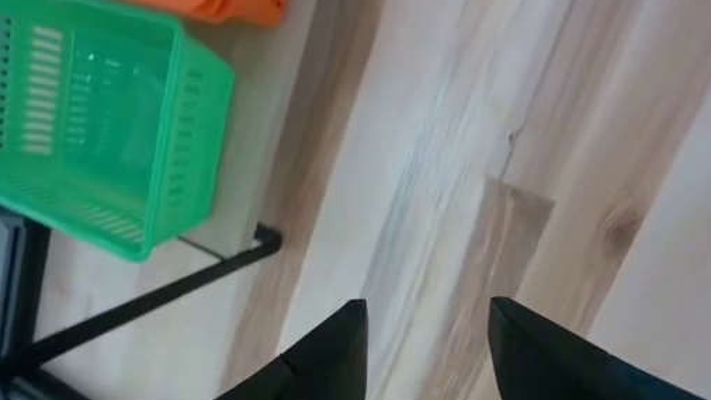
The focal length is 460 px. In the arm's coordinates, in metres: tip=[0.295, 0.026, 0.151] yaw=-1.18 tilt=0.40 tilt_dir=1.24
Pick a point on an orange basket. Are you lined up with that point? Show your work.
Orange basket: at (214, 3)
Going straight down, the gripper lands at: (490, 249)
Error right in the image ~ -0.098 m
Error up in the image ~ 0.108 m
Image right, in the arm's axes = (cos(yaw), sin(yaw)) = (cos(-1.18), sin(-1.18)) = (0.381, -0.925)
Image up, in the arm's axes = (-sin(yaw), cos(yaw)) = (0.925, 0.381)
Move = error right * image right + error up * image up = -0.098 * (0.381, -0.925) + 0.108 * (0.925, 0.381) = (0.063, 0.132) m
New position = tip + move = (0.295, 0.026) + (0.063, 0.132) = (0.358, 0.158) m
Distance to move = sqrt(0.063**2 + 0.132**2) = 0.146 m
Lined up (within 0.02 m)? 0.146 >= 0.02, so no
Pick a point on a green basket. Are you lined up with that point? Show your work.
Green basket: at (89, 93)
Going straight down, the gripper lands at: (490, 249)
Error right in the image ~ -0.246 m
Error up in the image ~ 0.099 m
Image right, in the arm's axes = (cos(yaw), sin(yaw)) = (cos(-1.18), sin(-1.18)) = (0.381, -0.925)
Image up, in the arm's axes = (-sin(yaw), cos(yaw)) = (0.925, 0.381)
Move = error right * image right + error up * image up = -0.246 * (0.381, -0.925) + 0.099 * (0.925, 0.381) = (-0.002, 0.265) m
New position = tip + move = (0.295, 0.026) + (-0.002, 0.265) = (0.293, 0.291) m
Distance to move = sqrt((-0.002)**2 + 0.265**2) = 0.265 m
Lined up (within 0.02 m)? 0.265 >= 0.02, so no
